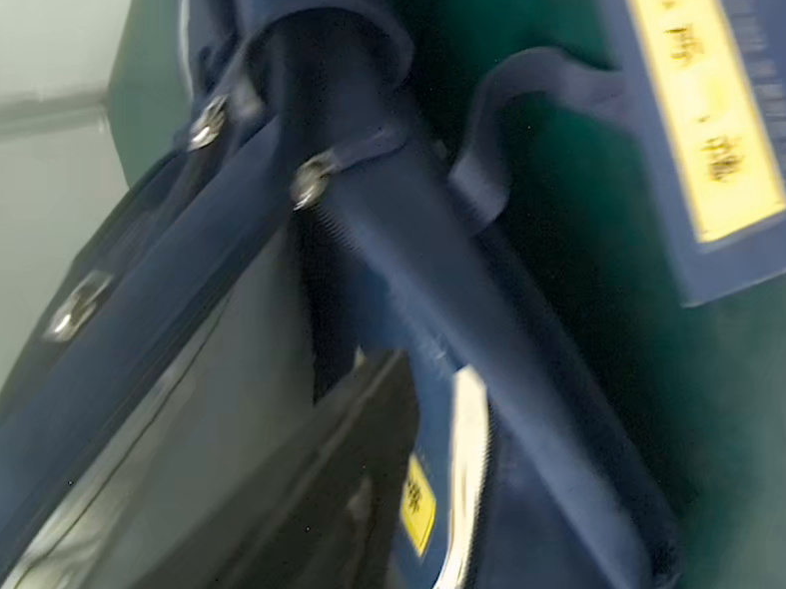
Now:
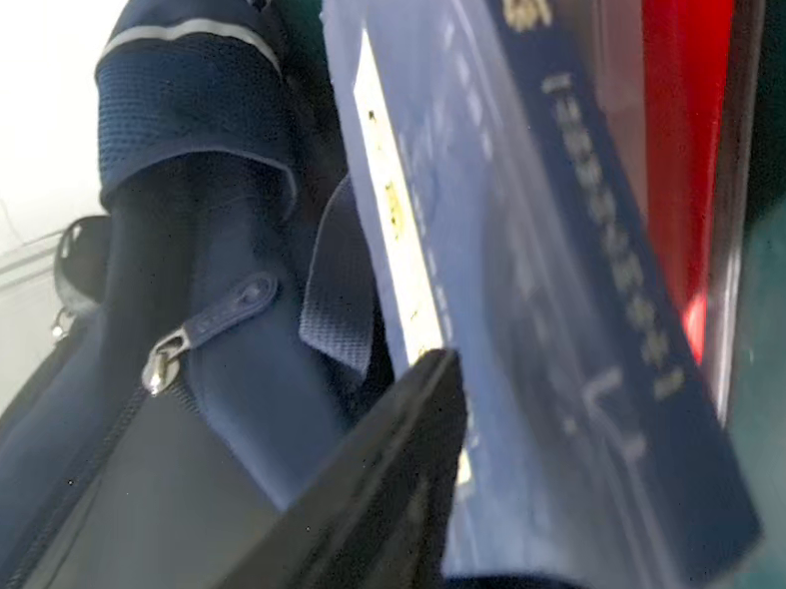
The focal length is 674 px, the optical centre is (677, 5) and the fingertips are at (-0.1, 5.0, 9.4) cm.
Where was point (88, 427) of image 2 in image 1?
[256, 215]
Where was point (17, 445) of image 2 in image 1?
[198, 219]
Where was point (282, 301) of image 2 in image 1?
[411, 147]
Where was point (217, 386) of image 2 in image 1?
[358, 206]
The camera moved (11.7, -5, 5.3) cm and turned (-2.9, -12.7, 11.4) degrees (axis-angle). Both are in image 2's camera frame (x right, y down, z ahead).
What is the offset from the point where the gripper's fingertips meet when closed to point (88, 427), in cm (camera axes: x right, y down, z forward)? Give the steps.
Match in image 1: (256, 215)
Lens distortion: small
With the camera's turn undone = (256, 215) rotated by (2.9, 12.7, -11.4) degrees = (484, 216)
Parallax in x = 484 - 88 = 396 px
Pixels from centre = 484 - 677 = -193 px
Depth = (focal length * move right - pixels from centre * move ahead) / parallax = (674 * 11.7 - (-193) * 5.3) / 396 = (7885.8 - (-1022.9)) / 396 = 8908.7 / 396 = 22.5 cm
Right of the camera ≈ -19.8 cm
Down from the camera ≈ 13.3 cm
From the fingertips = (right, down, depth) - fingertips = (-19.8, 13.3, 22.5) - (-0.1, 5.0, 9.4) = (-19.7, 8.3, 13.1) cm
Between the fingers? no
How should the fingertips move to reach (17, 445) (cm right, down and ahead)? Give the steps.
Match in image 1: (198, 219)
Lens distortion: small
With the camera's turn undone = (198, 219) rotated by (2.9, 12.7, -11.4) degrees = (440, 226)
Parallax in x = 440 - 17 = 423 px
Pixels from centre = 440 - 677 = -237 px
Depth = (focal length * move right - pixels from centre * move ahead) / parallax = (674 * 11.7 - (-237) * 5.3) / 423 = (7885.8 - (-1256.1)) / 423 = 9141.9 / 423 = 21.6 cm
Right of the camera ≈ -21.3 cm
Down from the camera ≈ 13.3 cm
From the fingertips = (right, down, depth) - fingertips = (-21.3, 13.3, 21.6) - (-0.1, 5.0, 9.4) = (-21.2, 8.3, 12.2) cm
Between the fingers? no
